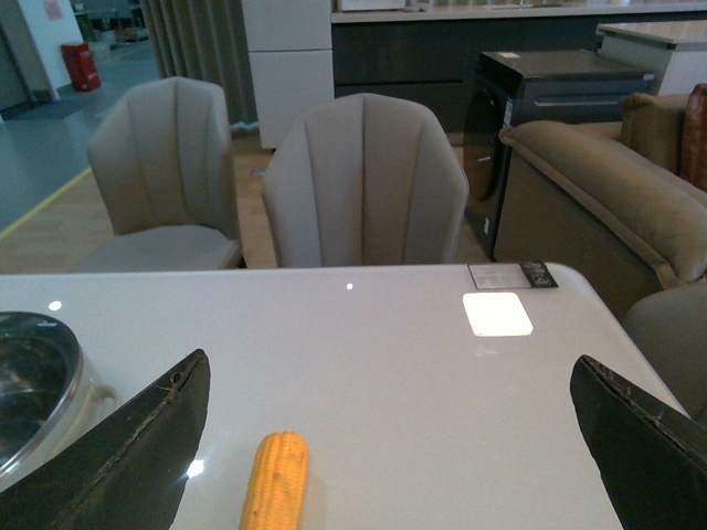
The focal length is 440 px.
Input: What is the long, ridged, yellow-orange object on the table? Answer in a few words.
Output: An ear of corn
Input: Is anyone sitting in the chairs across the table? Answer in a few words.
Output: No, they are empty.
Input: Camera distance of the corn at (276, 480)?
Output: 0.382 m
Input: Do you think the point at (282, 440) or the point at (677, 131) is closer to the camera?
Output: the point at (282, 440)
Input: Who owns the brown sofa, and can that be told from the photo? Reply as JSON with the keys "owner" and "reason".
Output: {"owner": null, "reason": "The photo can't show who owns the sofa."}
